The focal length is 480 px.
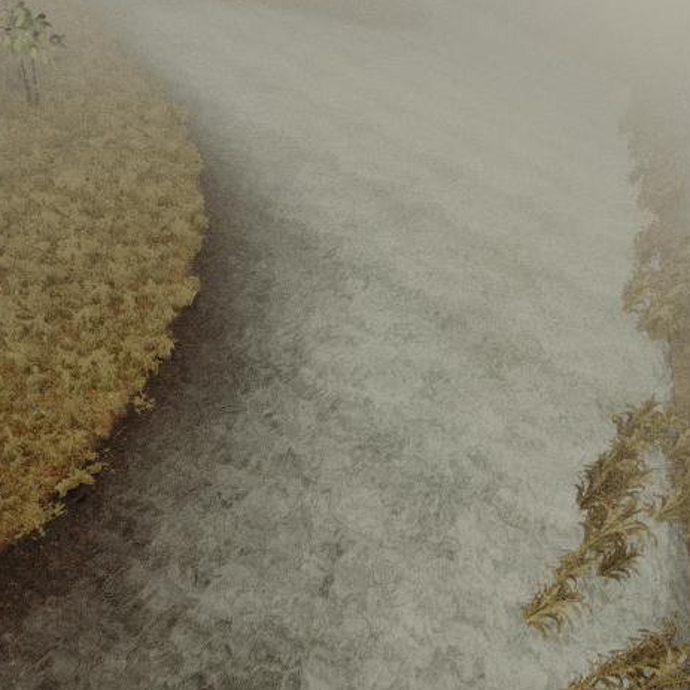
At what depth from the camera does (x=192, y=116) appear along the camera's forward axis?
61.3ft

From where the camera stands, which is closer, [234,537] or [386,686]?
[386,686]

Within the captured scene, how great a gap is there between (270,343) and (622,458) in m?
8.31

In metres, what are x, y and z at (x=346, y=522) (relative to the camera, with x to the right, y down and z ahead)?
(0.05, 3.29, 9.15)

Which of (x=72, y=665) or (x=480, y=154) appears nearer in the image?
(x=72, y=665)

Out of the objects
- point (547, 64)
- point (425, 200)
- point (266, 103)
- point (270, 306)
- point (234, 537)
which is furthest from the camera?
point (547, 64)

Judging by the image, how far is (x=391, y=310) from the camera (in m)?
13.6

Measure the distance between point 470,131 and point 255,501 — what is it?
24547 millimetres

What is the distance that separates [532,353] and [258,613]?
10.0 m

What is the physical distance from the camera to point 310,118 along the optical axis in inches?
860

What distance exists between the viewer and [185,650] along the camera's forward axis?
7.30 metres

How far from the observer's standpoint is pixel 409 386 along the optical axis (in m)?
11.8

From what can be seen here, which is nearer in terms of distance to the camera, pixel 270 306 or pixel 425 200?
pixel 270 306

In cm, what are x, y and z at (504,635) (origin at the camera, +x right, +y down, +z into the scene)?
(279, 502, 849)

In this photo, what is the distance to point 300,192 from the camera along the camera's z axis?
16.8 m

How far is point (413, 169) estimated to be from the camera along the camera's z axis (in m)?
20.8

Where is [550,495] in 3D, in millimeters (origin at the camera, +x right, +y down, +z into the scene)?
(4618, 3336, 10693)

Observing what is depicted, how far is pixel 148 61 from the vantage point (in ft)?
70.1

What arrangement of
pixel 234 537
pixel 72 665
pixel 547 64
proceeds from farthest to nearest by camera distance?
pixel 547 64, pixel 234 537, pixel 72 665

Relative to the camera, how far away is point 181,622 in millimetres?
7505

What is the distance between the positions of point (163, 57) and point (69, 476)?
21.4 meters

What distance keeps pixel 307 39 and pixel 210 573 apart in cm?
3296

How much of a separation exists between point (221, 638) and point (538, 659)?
5320 mm
